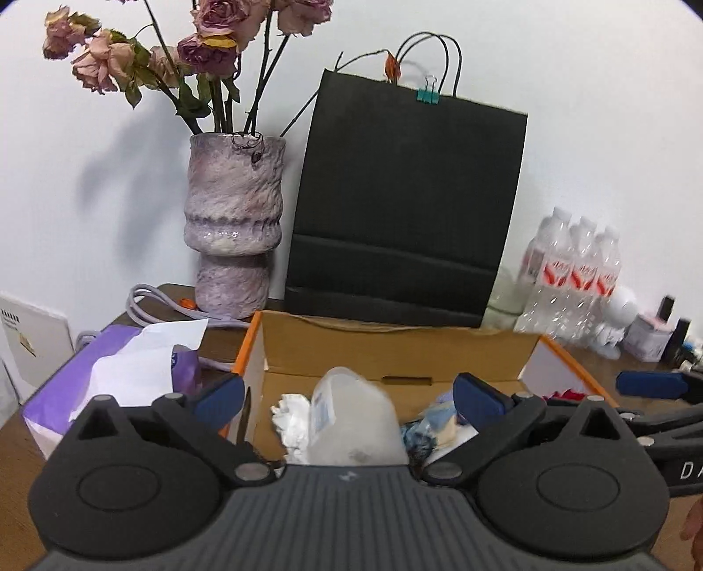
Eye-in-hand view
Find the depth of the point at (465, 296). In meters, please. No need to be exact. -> 0.39 meters
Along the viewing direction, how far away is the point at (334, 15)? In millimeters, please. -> 355 millimeters
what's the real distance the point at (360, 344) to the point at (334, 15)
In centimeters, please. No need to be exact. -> 47 centimeters
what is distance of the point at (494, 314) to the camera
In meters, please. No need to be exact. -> 0.46 meters
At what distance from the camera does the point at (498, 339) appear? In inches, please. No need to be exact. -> 13 inches
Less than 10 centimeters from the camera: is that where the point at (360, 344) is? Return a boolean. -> False
